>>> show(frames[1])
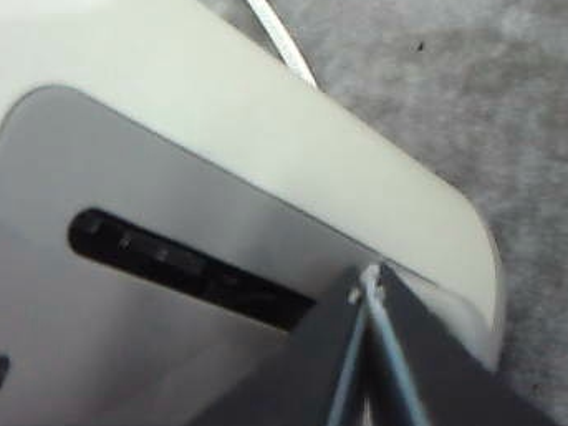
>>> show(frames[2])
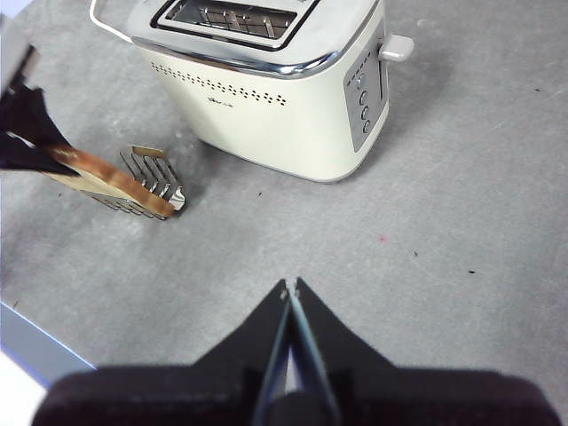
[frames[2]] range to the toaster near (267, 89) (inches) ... 13
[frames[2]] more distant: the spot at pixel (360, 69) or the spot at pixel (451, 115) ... spot at pixel (451, 115)
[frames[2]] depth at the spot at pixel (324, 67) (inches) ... 13
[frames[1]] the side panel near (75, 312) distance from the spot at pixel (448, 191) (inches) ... 4
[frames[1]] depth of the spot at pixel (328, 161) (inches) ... 5
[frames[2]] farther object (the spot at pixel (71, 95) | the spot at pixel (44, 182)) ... spot at pixel (71, 95)
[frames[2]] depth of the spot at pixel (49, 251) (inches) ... 20
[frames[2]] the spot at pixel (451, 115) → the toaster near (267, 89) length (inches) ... 10
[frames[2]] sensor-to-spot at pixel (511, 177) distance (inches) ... 17
